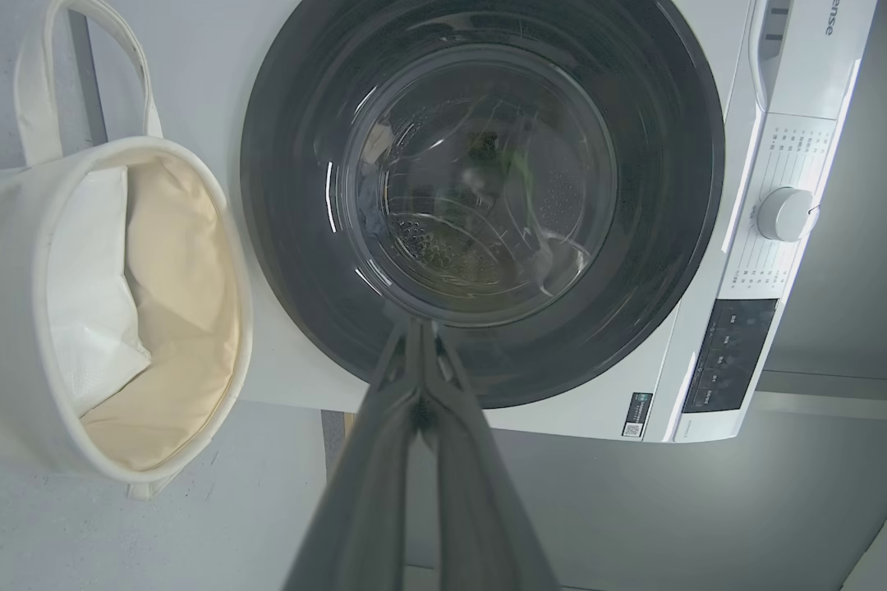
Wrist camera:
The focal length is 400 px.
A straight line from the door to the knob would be 22 in long.
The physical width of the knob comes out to 2 in.
